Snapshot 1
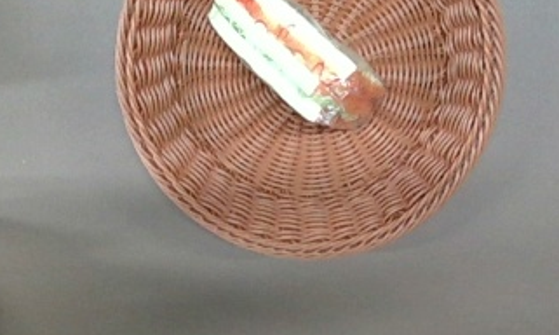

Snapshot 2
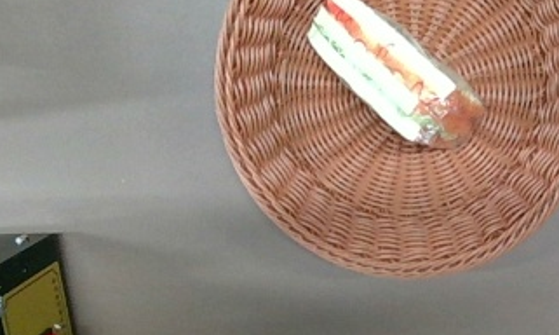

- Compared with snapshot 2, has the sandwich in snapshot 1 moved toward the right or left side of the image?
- left
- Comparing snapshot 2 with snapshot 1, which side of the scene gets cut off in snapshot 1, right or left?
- left
